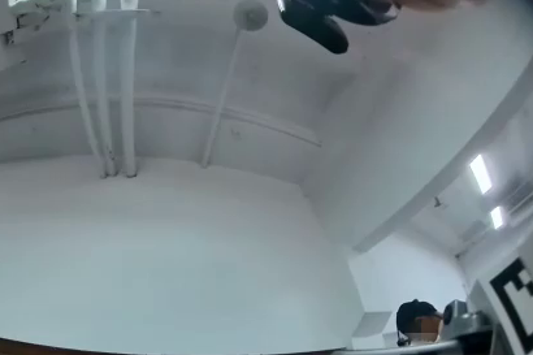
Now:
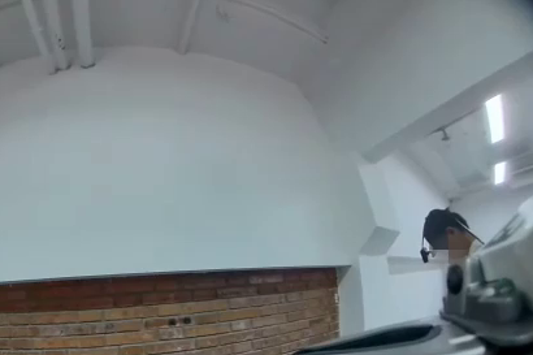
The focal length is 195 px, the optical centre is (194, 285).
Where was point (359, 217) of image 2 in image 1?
[350, 305]
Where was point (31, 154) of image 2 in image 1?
[86, 249]
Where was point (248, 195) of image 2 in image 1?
[251, 295]
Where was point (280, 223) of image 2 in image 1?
[277, 316]
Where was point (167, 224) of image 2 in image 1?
[186, 319]
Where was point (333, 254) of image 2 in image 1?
[327, 339]
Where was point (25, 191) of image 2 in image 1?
[79, 279]
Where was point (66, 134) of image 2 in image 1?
[114, 238]
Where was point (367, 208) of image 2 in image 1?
[356, 297]
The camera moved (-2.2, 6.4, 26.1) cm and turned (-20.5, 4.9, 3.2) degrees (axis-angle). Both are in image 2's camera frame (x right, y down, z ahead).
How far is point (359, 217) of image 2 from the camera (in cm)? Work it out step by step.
Match in image 1: (350, 305)
Lens distortion: too large to triangulate
Depth ≈ 95.1 cm
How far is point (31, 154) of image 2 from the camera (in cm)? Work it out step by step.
Match in image 1: (86, 249)
Lens distortion: too large to triangulate
Depth ≈ 65.3 cm
